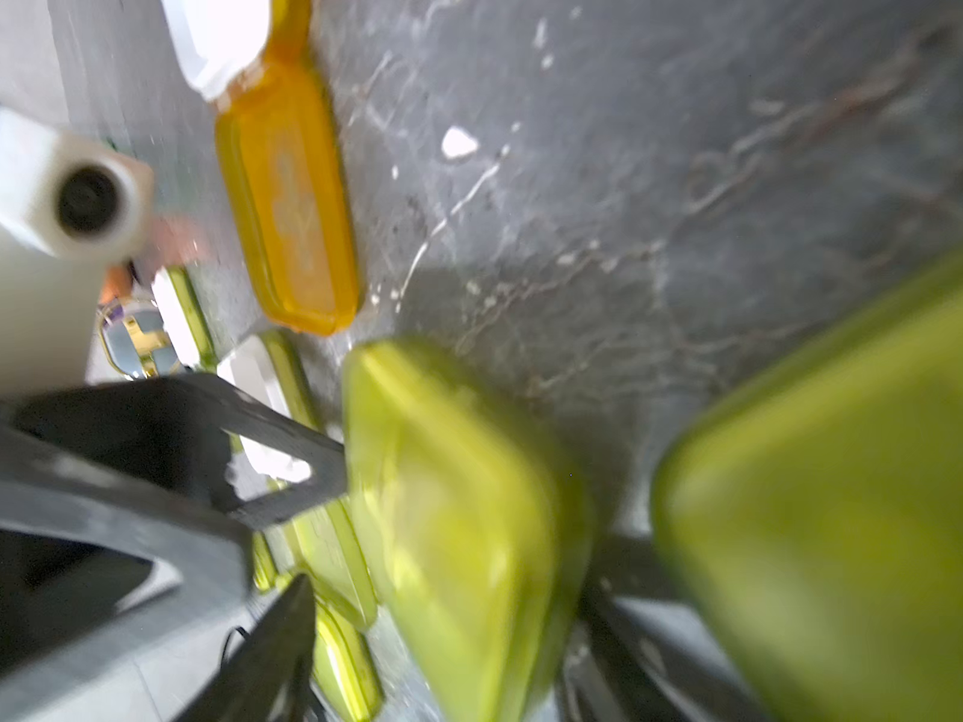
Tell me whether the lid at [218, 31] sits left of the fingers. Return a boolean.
True
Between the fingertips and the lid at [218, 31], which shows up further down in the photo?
The fingertips.
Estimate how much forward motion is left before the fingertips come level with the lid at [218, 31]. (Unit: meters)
0.077 m.
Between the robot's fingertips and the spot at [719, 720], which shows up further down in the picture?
The spot at [719, 720].
